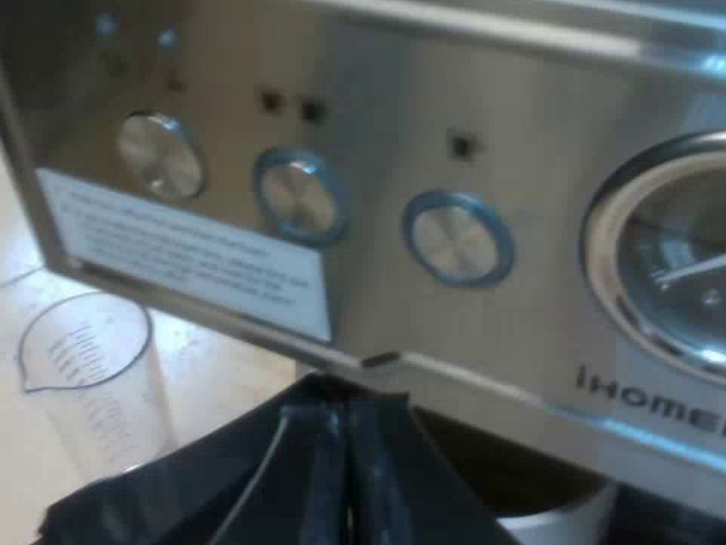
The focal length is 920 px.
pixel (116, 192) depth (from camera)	0.191 m.
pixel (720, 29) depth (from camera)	0.115 m.
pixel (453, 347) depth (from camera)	0.174 m.
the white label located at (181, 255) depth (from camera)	0.194 m.
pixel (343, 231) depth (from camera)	0.167 m.
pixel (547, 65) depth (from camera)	0.128 m.
